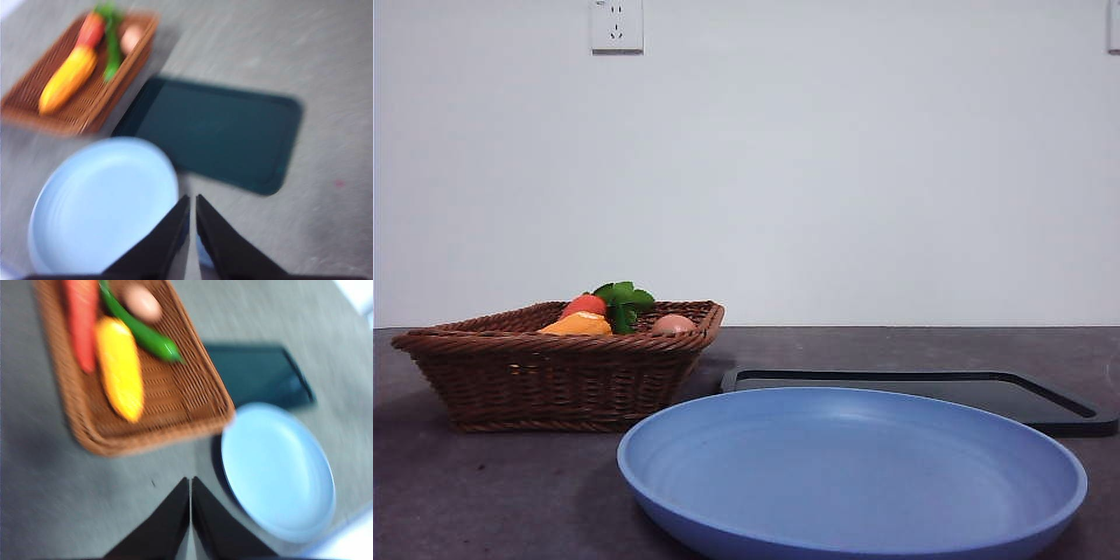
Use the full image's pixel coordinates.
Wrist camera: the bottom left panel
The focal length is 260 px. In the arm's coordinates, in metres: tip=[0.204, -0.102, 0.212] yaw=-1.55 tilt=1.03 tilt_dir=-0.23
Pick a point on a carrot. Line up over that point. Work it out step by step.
Carrot: pixel (81, 321)
Going straight down, the gripper lands at: (119, 554)
Error right in the image ≈ -0.095 m
Error up in the image ≈ 0.250 m
Image right, in the arm's axes = (cos(yaw), sin(yaw)) = (cos(-1.55), sin(-1.55)) = (0.021, -1.000)
Image up, in the arm's axes = (-sin(yaw), cos(yaw)) = (1.000, 0.021)
Move = error right × image right + error up × image up = -0.095 × (0.021, -1.000) + 0.250 × (1.000, 0.021) = (0.248, 0.100) m
New position = tip + move = (0.204, -0.102) + (0.248, 0.100) = (0.452, -0.002) m
Length of the move = √(0.248² + 0.100²) = 0.267 m
Lined up already (within 0.02 m)? 0.267 ≥ 0.02, so no
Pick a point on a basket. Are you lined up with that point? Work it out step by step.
Basket: pixel (191, 405)
Going straight down, the gripper lands at: (119, 554)
Error right in the image ≈ 0.069 m
Error up in the image ≈ 0.188 m
Image right, in the arm's axes = (cos(yaw), sin(yaw)) = (cos(-1.55), sin(-1.55)) = (0.021, -1.000)
Image up, in the arm's axes = (-sin(yaw), cos(yaw)) = (1.000, 0.021)
Move = error right × image right + error up × image up = 0.069 × (0.021, -1.000) + 0.188 × (1.000, 0.021) = (0.189, -0.065) m
New position = tip + move = (0.204, -0.102) + (0.189, -0.065) = (0.393, -0.167) m
Length of the move = √(0.189² + (-0.065)²) = 0.200 m
Lined up (within 0.02 m)? 0.200 ≥ 0.02, so no
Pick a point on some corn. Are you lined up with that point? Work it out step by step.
Corn: pixel (119, 367)
Going straight down, the gripper lands at: (119, 554)
Error right in the image ≈ -0.039 m
Error up in the image ≈ 0.184 m
Image right, in the arm's axes = (cos(yaw), sin(yaw)) = (cos(-1.55), sin(-1.55)) = (0.021, -1.000)
Image up, in the arm's axes = (-sin(yaw), cos(yaw)) = (1.000, 0.021)
Move = error right × image right + error up × image up = -0.039 × (0.021, -1.000) + 0.184 × (1.000, 0.021) = (0.183, 0.043) m
New position = tip + move = (0.204, -0.102) + (0.183, 0.043) = (0.387, -0.059) m
Length of the move = √(0.183² + 0.043²) = 0.188 m
Lined up (within 0.02 m)? 0.188 ≥ 0.02, so no
